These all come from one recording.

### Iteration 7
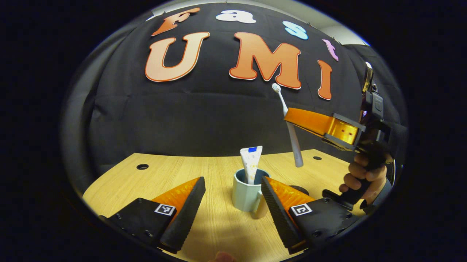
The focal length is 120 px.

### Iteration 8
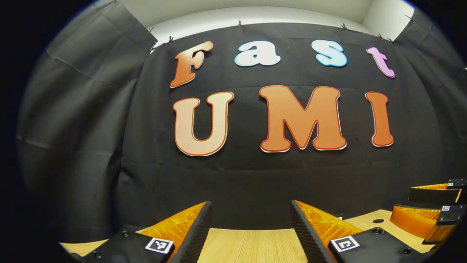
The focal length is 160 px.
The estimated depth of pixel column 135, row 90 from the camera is 93.6 cm.
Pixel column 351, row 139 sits 59.3 cm from the camera.
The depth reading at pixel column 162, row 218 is 67.9 cm.
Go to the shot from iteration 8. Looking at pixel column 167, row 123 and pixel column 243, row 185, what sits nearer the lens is pixel column 243, row 185.
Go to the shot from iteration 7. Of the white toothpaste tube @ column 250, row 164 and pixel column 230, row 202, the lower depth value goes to the white toothpaste tube @ column 250, row 164.
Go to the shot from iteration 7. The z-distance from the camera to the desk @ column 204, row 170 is 41.0 cm.
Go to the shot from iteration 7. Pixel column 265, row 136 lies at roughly 55.9 cm from the camera.
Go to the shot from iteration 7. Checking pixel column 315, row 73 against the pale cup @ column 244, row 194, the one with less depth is the pale cup @ column 244, row 194.
